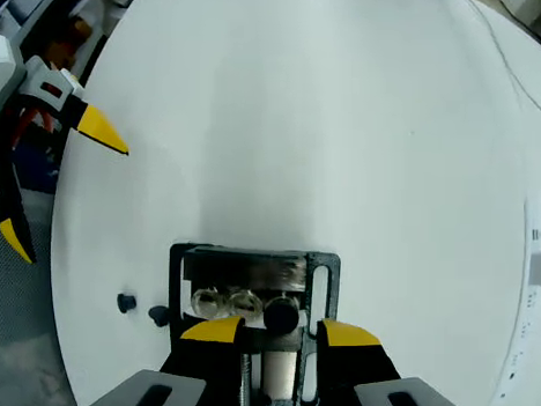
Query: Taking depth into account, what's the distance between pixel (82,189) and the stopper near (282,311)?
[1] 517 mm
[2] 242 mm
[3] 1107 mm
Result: 2
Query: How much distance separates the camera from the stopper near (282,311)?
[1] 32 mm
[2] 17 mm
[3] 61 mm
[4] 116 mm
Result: 4
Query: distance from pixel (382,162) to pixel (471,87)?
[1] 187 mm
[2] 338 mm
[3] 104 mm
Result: 1
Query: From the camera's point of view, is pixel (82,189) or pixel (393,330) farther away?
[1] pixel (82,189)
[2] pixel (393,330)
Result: 1
